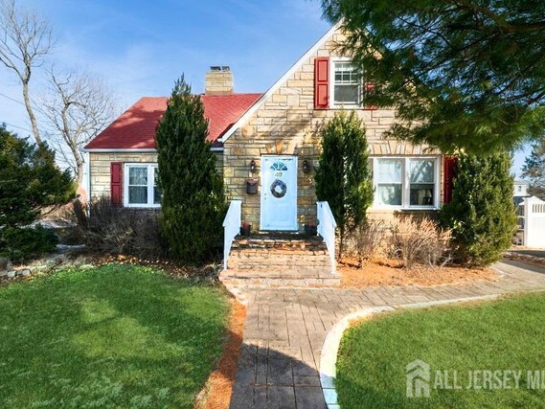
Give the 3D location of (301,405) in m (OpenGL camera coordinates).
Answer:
(0.24, -1.68, -2.88)

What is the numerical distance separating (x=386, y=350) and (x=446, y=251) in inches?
222

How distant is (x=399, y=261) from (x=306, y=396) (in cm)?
632

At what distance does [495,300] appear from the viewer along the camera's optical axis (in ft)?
19.0

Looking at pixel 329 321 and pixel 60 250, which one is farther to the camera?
pixel 60 250

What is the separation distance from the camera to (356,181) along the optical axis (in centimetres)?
846

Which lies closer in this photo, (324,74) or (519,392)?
(519,392)

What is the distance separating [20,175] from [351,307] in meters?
8.08

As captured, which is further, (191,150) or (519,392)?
(191,150)

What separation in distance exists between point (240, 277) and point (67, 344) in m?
3.36

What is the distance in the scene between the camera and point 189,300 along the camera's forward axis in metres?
5.77

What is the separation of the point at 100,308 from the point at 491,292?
6.73 metres

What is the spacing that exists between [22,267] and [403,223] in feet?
31.2

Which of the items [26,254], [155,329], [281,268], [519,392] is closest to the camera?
[519,392]

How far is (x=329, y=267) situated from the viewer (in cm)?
718

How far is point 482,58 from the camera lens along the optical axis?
9.99ft

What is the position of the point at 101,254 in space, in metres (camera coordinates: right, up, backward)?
(-4.66, -1.35, -9.31)

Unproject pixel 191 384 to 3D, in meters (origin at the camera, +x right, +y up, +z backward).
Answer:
(-0.77, -1.70, -3.25)

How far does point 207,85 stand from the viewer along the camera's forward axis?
14.8m

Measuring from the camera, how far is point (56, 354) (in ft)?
13.0

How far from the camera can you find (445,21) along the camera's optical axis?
2903 millimetres

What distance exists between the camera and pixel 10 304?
593 centimetres

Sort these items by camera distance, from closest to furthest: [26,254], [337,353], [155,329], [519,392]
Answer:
[519,392] → [337,353] → [155,329] → [26,254]
